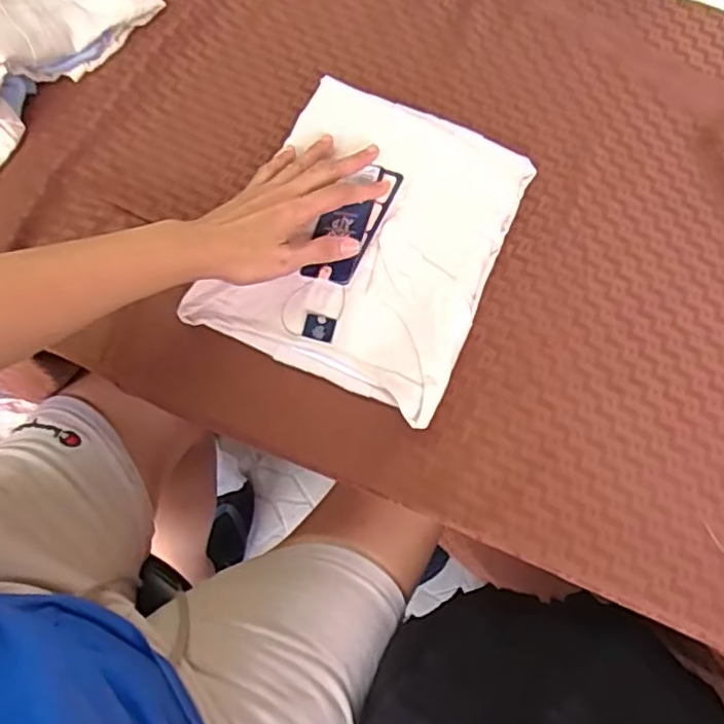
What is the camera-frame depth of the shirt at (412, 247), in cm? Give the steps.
Edge pixels: (426, 112), (305, 373)
True span across the view ≈ 24.8 cm
Span in pixels = √((426 - 305)² + (373 - 112)²) = 288 px
Focal length ≈ 660 px
Distance = focal length × true span / span in pixels = 660 × 24.8 / 288 = 56.8 cm
